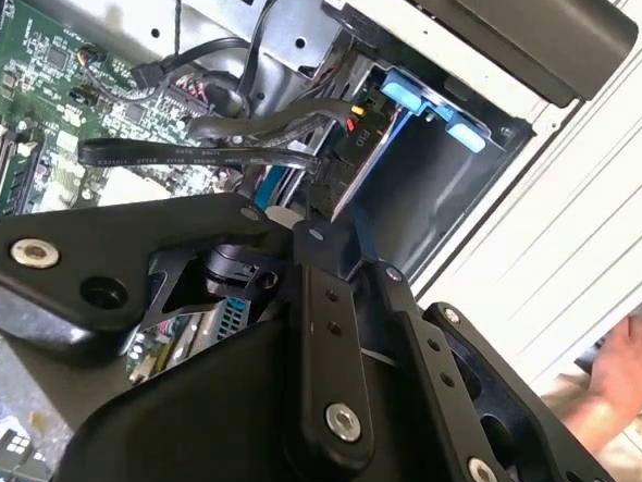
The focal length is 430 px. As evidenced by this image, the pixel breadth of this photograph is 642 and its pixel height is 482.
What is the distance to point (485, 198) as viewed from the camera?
0.179 meters

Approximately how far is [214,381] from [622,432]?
0.682 m

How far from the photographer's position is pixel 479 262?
38.6cm

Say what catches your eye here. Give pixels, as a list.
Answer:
- disk (362, 180)

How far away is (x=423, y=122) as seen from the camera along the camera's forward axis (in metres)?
0.285

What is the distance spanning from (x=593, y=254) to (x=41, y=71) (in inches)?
18.21

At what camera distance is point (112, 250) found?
75 mm

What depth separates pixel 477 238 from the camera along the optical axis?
1.229 ft

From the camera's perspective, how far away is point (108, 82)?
29.2 cm

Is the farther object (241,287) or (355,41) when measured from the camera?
(355,41)

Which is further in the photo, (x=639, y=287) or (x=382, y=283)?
(x=639, y=287)

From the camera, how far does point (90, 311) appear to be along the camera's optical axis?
63mm

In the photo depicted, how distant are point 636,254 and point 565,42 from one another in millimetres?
318

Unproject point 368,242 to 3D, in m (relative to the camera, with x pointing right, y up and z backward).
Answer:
(0.015, 0.000, -0.138)

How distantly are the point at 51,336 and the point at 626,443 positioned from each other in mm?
704

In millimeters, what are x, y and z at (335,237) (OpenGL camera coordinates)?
(4, 1, -128)

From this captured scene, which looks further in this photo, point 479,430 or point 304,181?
point 304,181

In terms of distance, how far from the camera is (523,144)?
0.169 m
